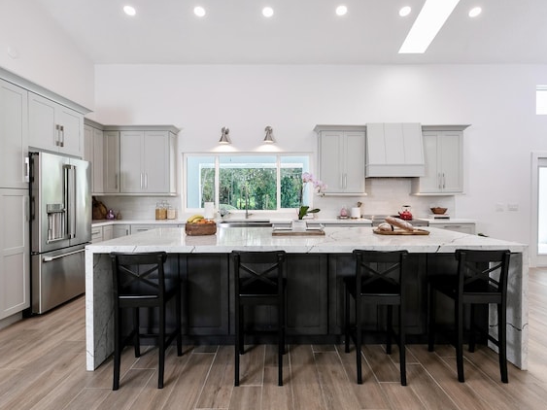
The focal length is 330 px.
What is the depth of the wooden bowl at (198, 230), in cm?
293.6
